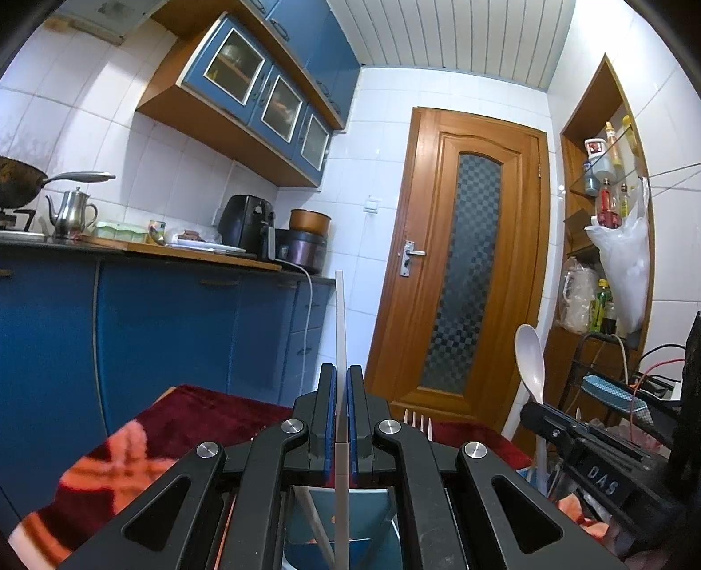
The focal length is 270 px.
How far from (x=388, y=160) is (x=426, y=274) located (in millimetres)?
709

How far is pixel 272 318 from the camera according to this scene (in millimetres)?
1018

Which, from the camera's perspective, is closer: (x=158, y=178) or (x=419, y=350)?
(x=158, y=178)

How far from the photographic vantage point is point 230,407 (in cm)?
33.5

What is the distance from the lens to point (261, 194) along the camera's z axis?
1.516 metres

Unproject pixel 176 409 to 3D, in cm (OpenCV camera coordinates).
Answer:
(-22.8, 16.0, 28.0)

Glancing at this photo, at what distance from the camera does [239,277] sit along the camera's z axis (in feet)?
2.607

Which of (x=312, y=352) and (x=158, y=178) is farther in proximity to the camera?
(x=312, y=352)

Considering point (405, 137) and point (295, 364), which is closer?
point (295, 364)

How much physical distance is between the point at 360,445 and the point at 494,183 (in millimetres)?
1545

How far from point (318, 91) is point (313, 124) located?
0.695ft

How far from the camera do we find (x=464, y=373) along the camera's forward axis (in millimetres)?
1279

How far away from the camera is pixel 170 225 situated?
97.2 centimetres

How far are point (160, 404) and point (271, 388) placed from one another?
2.829ft

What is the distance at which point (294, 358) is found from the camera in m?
1.249

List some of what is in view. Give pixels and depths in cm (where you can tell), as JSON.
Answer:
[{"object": "wooden door", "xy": [465, 285], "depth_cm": 129.2}, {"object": "white chopstick", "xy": [340, 316]}, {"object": "light blue utensil box", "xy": [355, 516], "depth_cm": 11.7}, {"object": "spoon", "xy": [530, 365], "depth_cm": 17.0}]

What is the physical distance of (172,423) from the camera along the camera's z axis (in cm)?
24.8

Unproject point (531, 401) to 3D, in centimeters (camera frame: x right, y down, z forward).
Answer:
(13.2, 8.2, 15.4)
